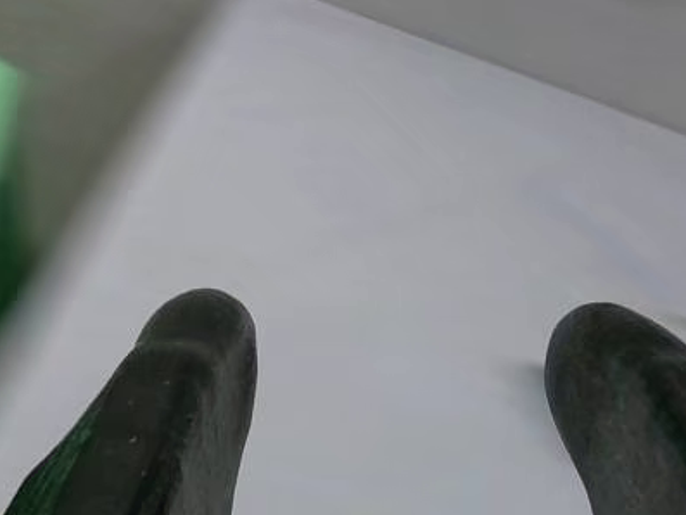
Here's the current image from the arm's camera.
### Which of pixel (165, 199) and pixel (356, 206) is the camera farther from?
Looks like pixel (356, 206).

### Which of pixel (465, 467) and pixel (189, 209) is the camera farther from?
Looks like pixel (189, 209).

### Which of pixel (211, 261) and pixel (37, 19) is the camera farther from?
Looks like pixel (37, 19).

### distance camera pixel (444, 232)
Somewhere near 14.4 inches.

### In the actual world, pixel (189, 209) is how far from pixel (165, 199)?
approx 0.4 inches

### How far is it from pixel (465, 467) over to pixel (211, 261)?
About 4.8 inches.

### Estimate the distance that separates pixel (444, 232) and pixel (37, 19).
28.2 inches or so.

